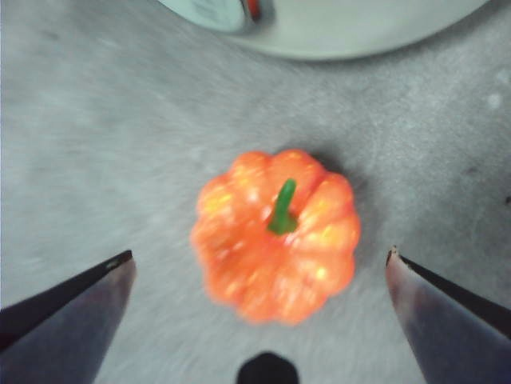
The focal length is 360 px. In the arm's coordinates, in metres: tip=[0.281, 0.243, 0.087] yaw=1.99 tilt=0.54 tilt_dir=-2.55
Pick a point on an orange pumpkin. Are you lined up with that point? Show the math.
Orange pumpkin: pixel (275, 232)
Where the gripper would land: (266, 258)
Error right in the image ≈ 0.004 m
Error up in the image ≈ 0.011 m
Image right, in the arm's axes = (cos(yaw), sin(yaw)) = (cos(1.99), sin(1.99)) = (-0.407, 0.913)
Image up, in the arm's axes = (-sin(yaw), cos(yaw)) = (-0.913, -0.407)
Move = error right * image right + error up * image up = 0.004 * (-0.407, 0.913) + 0.011 * (-0.913, -0.407) = (-0.012, -0.001) m
Goal = tip + move = (0.281, 0.243) + (-0.012, -0.001) = (0.269, 0.242) m
Distance to move = sqrt((-0.012)^2 + (-0.001)^2) = 0.012 m
Lined up (within 0.02 m)? 0.012 < 0.02, so yes
